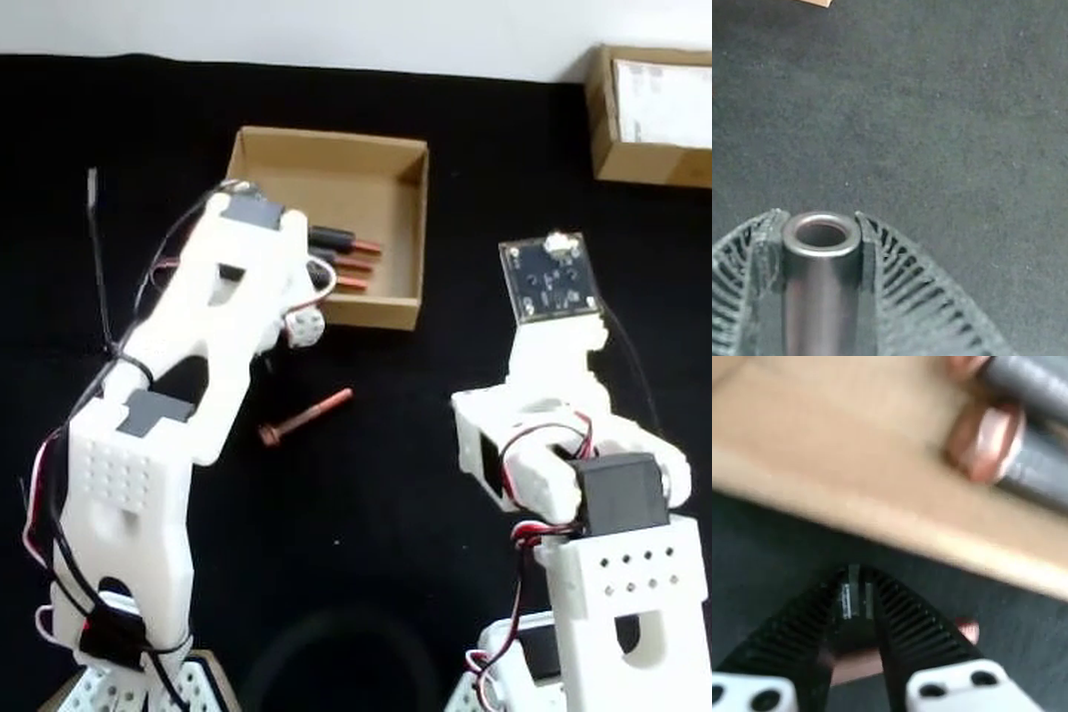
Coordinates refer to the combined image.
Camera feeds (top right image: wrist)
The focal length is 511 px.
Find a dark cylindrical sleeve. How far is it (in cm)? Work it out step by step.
Pixel: (819, 296)
Edges: (782, 295), (857, 295)
Size in the image = 857 - 782 = 75 px
Physical size ≈ 1.8 cm
Distance = focal length · physical size / size in the image = 511 · 1.8 / 75 = 12.3 cm
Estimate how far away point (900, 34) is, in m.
0.258
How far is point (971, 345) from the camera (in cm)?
8.8
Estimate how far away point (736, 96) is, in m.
0.253
